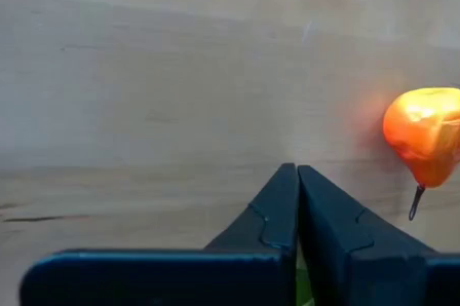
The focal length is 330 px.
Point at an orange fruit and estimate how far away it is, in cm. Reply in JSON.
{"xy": [432, 134], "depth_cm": 10.8}
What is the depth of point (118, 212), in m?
0.099
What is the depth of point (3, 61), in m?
0.087
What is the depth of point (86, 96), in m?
0.094
